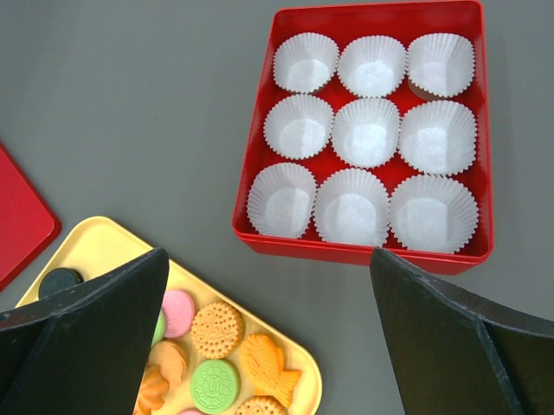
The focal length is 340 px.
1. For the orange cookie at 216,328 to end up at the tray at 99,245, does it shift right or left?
left
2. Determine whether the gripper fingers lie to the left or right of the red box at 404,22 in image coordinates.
left
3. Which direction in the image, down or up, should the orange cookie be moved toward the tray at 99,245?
up
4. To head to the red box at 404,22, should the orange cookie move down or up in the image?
up
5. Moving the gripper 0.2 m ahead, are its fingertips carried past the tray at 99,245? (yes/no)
yes
